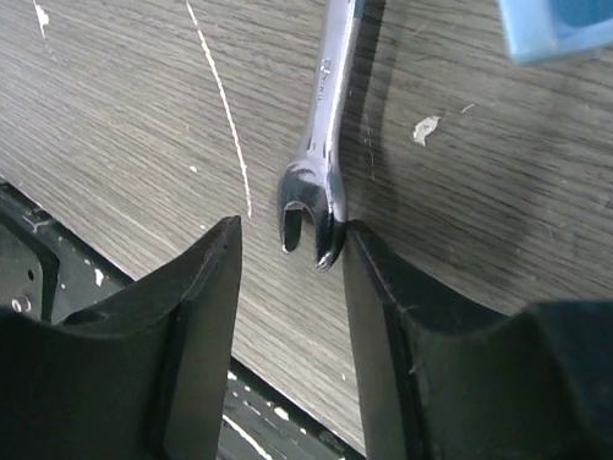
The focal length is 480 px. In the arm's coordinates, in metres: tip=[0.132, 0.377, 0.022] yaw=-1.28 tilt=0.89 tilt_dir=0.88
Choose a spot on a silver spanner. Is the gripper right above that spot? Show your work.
Silver spanner: pixel (310, 185)
Where the gripper would land: (304, 224)
Error right in the image ≈ 0.007 m
Error up in the image ≈ 0.015 m
Image right, in the arm's axes = (cos(yaw), sin(yaw)) = (cos(-1.28), sin(-1.28)) = (0.287, -0.958)
Image up, in the arm's axes = (-sin(yaw), cos(yaw)) = (0.958, 0.287)
Move = error right × image right + error up × image up = 0.007 × (0.287, -0.958) + 0.015 × (0.958, 0.287) = (0.016, -0.002) m
Goal = tip + move = (0.132, 0.377) + (0.016, -0.002) = (0.148, 0.375) m
Distance to move = √(0.016² + (-0.002)²) = 0.016 m
Lined up (within 0.02 m)? 0.016 < 0.02, so yes
